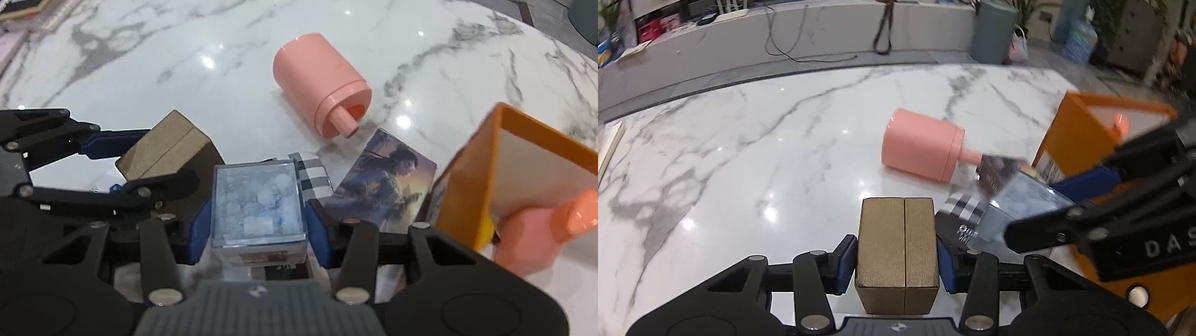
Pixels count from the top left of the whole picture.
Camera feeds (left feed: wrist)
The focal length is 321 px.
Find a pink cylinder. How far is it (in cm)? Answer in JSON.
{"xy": [321, 86], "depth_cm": 23.0}
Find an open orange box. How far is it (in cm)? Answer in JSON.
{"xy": [474, 182], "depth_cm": 12.6}
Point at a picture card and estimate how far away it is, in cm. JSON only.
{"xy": [385, 182], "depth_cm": 20.0}
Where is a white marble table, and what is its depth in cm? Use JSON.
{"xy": [223, 12], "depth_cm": 37.6}
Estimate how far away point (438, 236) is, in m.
0.076
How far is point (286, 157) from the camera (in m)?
0.260
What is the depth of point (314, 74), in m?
0.235
